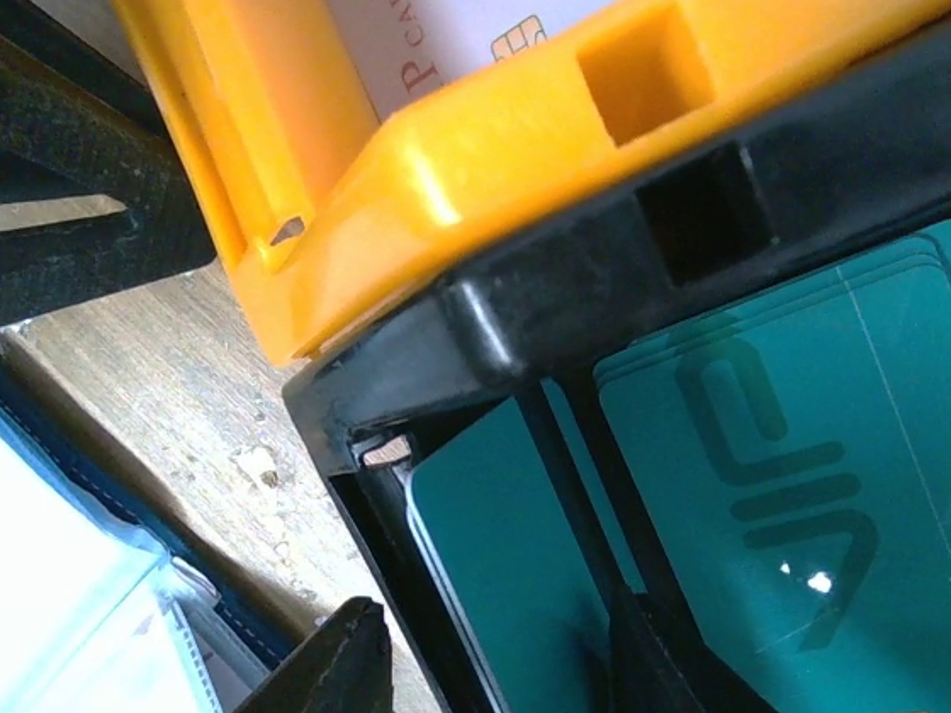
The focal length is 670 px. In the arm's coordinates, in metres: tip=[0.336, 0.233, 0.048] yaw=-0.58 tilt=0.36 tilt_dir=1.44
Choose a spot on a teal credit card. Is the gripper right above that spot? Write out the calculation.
Teal credit card: at (827, 435)
Going straight down, the gripper lands at: (500, 631)
Gap right in the image ~ 0.047 m
Gap up in the image ~ 0.026 m
Image right, in the arm's axes = (cos(yaw), sin(yaw)) = (cos(-0.58), sin(-0.58)) = (0.836, -0.548)
Image up, in the arm's axes = (-sin(yaw), cos(yaw)) = (0.548, 0.836)
Move = gap right * image right + gap up * image up = 0.047 * (0.836, -0.548) + 0.026 * (0.548, 0.836) = (0.054, -0.004) m
New position = tip + move = (0.336, 0.233) + (0.054, -0.004) = (0.390, 0.229) m
Distance to move = sqrt(0.054**2 + (-0.004)**2) = 0.054 m
Lined up (within 0.02 m)? 0.054 >= 0.02, so no
